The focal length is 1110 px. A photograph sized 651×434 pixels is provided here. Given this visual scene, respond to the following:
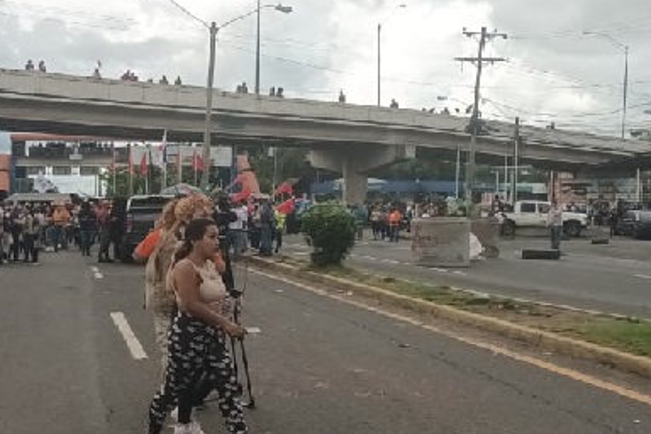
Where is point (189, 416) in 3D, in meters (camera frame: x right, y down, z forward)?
(-0.89, 1.30, 7.23)

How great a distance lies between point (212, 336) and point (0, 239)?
23.4 m

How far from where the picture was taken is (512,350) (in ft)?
38.7

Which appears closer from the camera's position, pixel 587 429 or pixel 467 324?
pixel 587 429

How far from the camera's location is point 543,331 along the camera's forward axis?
12.3 m

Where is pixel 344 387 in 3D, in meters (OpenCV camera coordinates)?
(0.17, 1.47, 9.54)

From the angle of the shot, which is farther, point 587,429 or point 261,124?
point 261,124

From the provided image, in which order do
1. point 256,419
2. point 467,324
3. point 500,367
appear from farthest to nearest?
1. point 467,324
2. point 500,367
3. point 256,419

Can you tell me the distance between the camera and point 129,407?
8722mm

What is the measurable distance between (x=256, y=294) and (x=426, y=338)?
667 cm

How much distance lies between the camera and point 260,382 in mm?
9842

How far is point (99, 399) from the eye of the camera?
358 inches

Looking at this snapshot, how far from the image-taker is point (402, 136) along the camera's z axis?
231 feet

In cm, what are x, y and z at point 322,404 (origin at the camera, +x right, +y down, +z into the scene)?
(-2, 149, 876)

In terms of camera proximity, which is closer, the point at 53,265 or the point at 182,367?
the point at 182,367

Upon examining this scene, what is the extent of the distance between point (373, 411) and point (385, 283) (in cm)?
1080

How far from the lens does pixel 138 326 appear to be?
1442 cm

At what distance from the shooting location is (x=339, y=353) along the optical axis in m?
11.6

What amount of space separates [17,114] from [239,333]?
49.8 metres

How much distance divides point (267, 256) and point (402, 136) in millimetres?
42304

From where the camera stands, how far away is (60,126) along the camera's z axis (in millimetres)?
57687

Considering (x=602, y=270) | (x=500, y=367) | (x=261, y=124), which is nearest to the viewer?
(x=500, y=367)

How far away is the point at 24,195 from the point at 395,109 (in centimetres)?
2749
